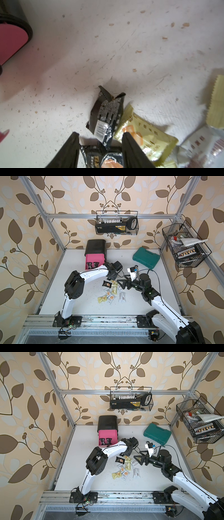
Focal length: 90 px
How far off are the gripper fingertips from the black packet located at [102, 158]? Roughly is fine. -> 77 mm
